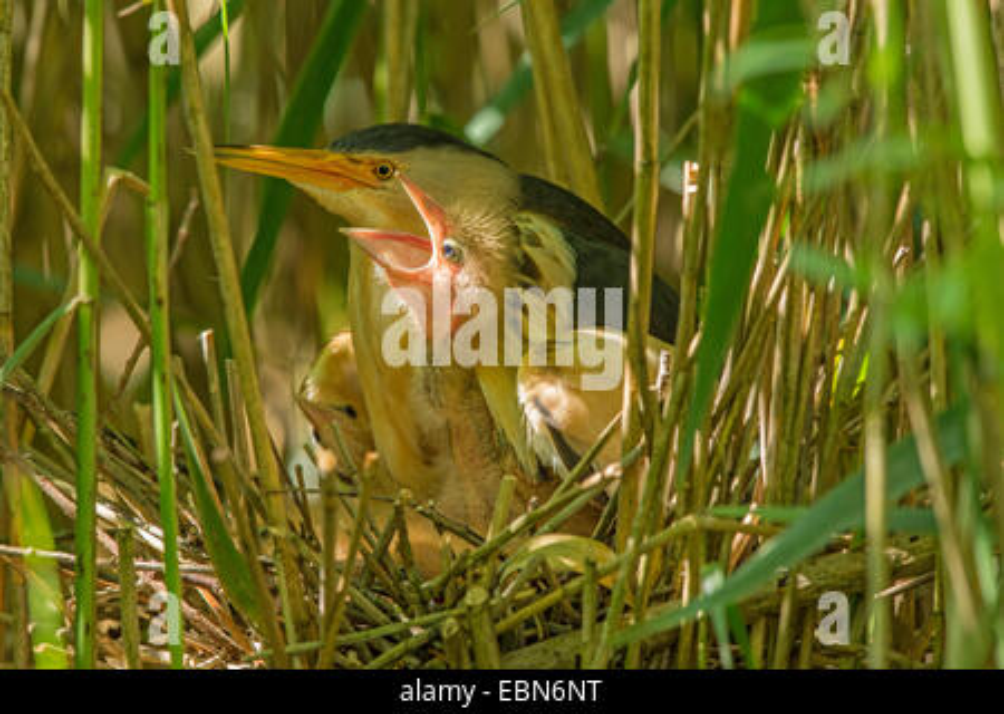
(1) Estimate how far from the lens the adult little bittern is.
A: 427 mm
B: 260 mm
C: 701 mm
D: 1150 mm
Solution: C: 701 mm
